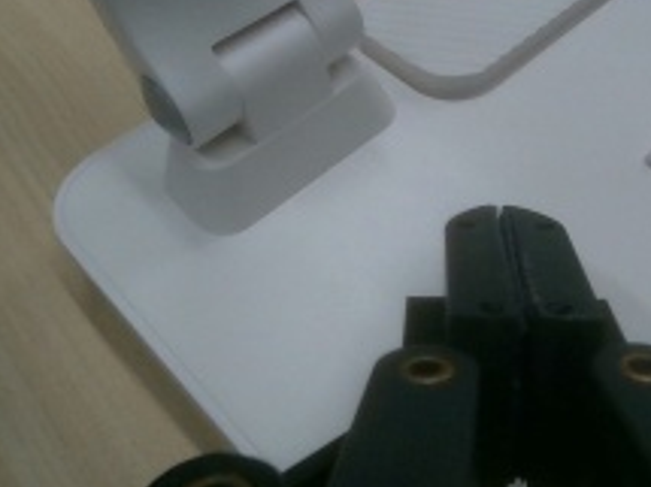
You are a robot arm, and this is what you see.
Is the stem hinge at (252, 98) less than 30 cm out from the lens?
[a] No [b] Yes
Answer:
b
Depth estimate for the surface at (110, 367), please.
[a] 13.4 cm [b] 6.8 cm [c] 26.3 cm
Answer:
a
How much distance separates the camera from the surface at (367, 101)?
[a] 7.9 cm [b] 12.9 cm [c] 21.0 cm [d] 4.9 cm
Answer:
b
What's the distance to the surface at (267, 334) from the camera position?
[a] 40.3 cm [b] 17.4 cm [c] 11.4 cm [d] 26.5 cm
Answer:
c
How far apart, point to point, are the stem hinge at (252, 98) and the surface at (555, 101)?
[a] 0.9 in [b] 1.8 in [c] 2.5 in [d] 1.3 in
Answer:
c
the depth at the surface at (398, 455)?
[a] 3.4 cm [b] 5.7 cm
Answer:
b
